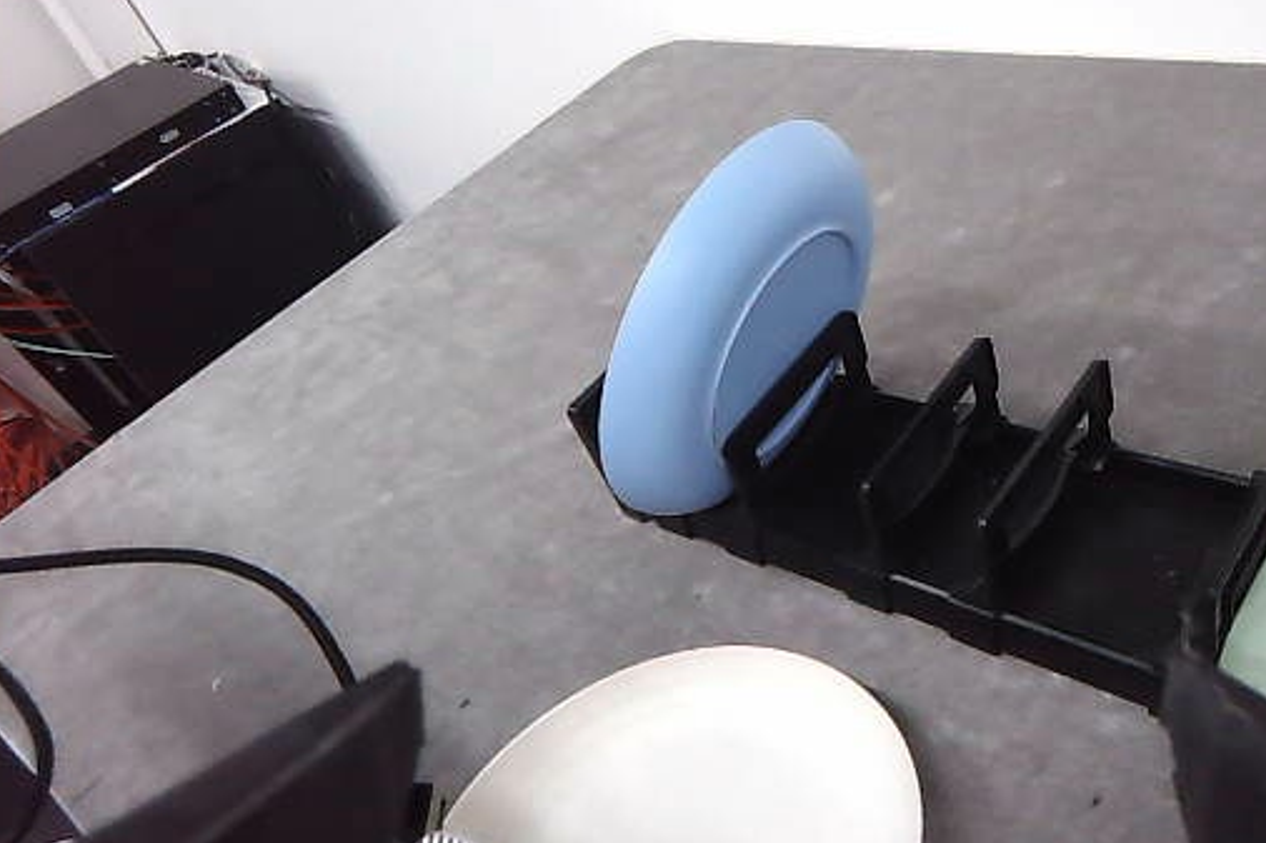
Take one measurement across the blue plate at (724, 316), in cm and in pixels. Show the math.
True size ≈ 18.6 cm
Edges: (610, 485), (849, 148)
Apparent size = √((849 − 610)² + (485 − 148)²) = 413 px
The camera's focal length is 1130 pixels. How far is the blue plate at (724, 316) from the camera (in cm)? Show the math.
Depth = focal length × true size / apparent size = 1130 × 18.6 / 413 = 50.9 cm
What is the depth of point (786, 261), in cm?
49.1
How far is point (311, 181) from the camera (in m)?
1.765
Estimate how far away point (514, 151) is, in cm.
103.5
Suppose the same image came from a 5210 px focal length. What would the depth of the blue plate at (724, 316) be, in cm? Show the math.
Depth = focal length × true size / apparent size = 5210 × 18.6 / 413 = 234.6 cm
